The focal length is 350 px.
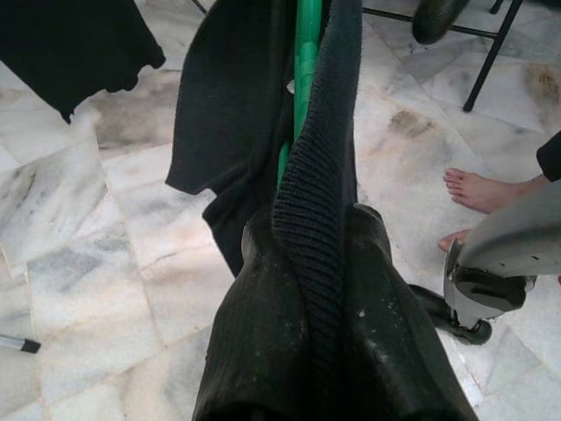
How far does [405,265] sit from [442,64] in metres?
0.69

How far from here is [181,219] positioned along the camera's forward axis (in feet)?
2.96

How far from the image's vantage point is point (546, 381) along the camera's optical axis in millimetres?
694

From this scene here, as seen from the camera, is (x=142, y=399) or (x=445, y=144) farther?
(x=445, y=144)

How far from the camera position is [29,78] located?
0.90 meters

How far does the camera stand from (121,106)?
3.519 ft

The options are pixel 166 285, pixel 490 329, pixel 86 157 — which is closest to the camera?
pixel 490 329

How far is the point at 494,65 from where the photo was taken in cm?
109.9

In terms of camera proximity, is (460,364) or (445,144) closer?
(460,364)

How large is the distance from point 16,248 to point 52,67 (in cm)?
47.5

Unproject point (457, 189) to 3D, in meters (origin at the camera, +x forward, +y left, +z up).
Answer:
(0.858, -0.424, 0.050)

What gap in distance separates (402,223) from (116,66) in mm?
852

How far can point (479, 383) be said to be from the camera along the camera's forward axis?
0.70 metres

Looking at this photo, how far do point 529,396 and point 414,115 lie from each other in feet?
2.39

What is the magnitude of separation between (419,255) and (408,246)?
33 millimetres

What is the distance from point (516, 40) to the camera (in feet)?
3.74

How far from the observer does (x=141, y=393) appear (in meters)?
0.74

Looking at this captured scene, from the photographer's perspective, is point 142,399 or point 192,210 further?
point 192,210

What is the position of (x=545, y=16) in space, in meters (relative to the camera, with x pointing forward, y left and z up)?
(1.179, -0.871, 0.645)

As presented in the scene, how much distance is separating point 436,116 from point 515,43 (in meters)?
0.42

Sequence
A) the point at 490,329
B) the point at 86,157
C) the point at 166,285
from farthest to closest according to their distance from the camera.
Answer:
the point at 86,157, the point at 166,285, the point at 490,329

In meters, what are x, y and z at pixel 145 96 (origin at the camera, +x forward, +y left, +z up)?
(1.079, 0.422, 0.349)

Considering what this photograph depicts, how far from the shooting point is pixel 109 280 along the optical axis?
0.85 m
